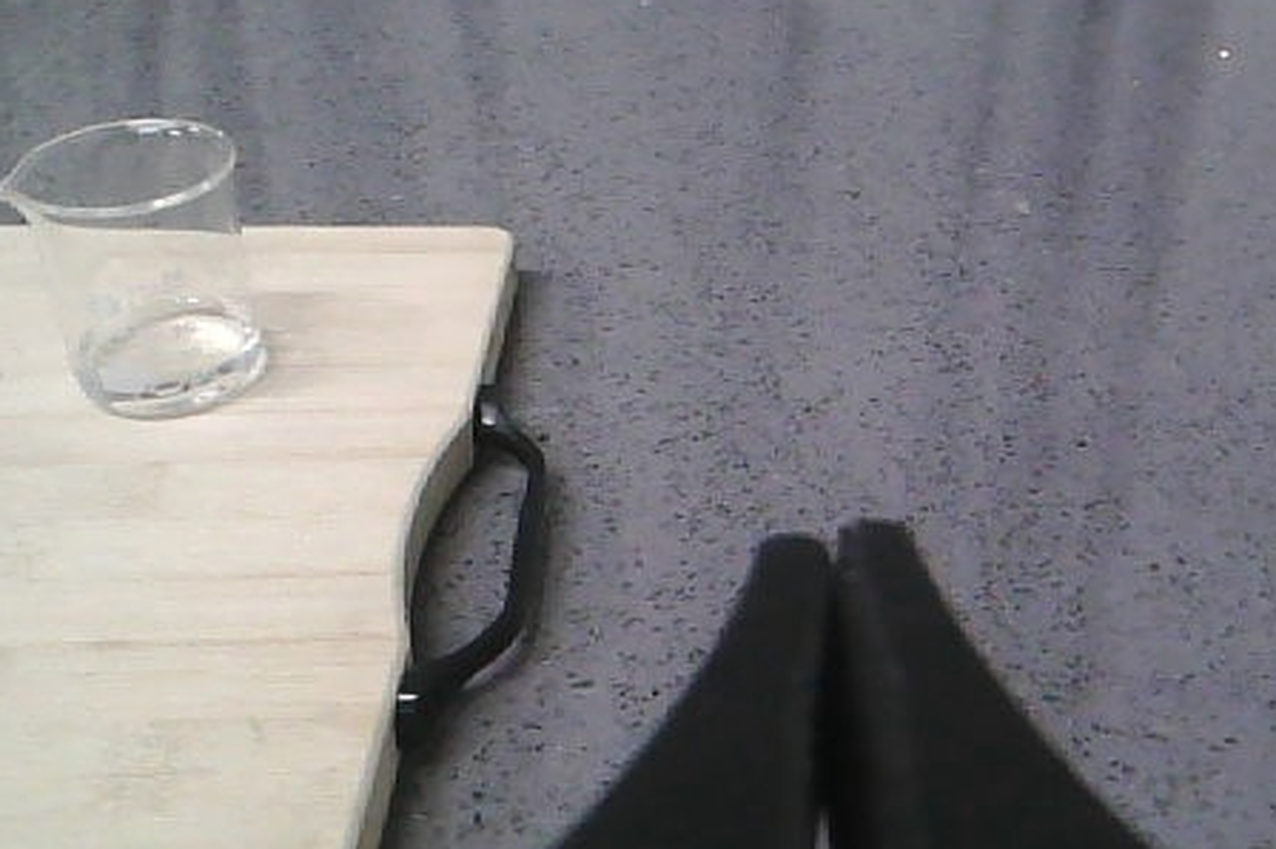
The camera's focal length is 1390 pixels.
Prompt: which is nearer, the cup at <126, 203> or the black handle at <428, 682>
Reply in plain English.
Response: The black handle is closer.

Prompt: What would a ruler say the cup at <126, 203> is, lengthwise (inches)? A rough figure will do. Reply in plain English.
Response: Best guess, 3 inches.

